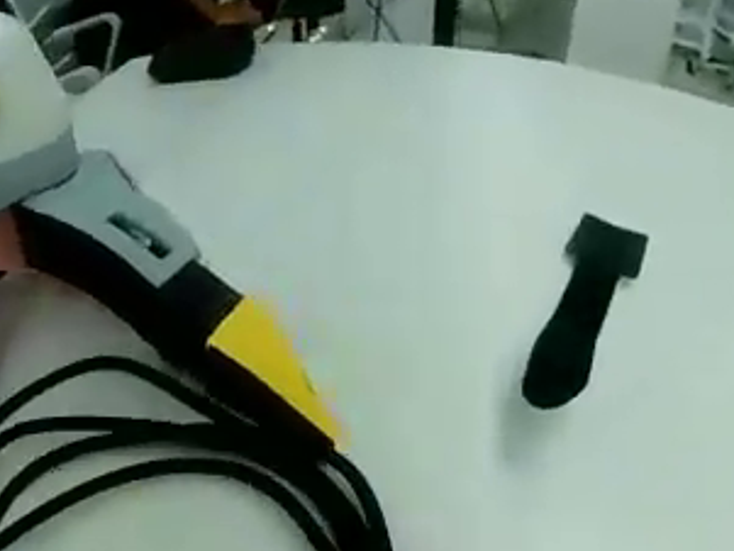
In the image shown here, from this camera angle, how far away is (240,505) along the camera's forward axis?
0.444 feet

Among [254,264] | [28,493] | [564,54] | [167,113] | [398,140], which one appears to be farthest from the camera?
[564,54]

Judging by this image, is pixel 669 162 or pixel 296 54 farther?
pixel 296 54

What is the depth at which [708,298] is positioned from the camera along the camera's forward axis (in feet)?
0.67

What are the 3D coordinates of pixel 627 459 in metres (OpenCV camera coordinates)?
(0.084, 0.057, 0.144)

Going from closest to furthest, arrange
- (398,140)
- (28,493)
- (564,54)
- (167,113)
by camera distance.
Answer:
(28,493) < (398,140) < (167,113) < (564,54)

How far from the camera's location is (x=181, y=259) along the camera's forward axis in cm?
15.4

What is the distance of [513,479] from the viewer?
5.54 inches

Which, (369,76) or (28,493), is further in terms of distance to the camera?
(369,76)

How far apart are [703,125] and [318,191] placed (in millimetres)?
348

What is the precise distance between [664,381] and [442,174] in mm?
157

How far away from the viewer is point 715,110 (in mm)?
412

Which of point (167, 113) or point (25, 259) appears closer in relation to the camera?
point (25, 259)

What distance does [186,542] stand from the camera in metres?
0.13

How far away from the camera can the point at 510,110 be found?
34.7 cm

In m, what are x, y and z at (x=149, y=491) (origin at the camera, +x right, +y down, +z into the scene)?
(-0.068, 0.063, 0.138)

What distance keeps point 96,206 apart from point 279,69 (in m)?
0.30

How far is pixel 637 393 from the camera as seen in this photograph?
0.16 m

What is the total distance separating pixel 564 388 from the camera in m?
0.13

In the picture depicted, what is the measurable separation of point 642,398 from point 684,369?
0.091 ft

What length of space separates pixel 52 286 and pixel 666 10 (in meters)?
2.05

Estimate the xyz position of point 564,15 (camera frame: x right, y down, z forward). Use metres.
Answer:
(0.693, -0.980, 1.628)

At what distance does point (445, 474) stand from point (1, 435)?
157 mm
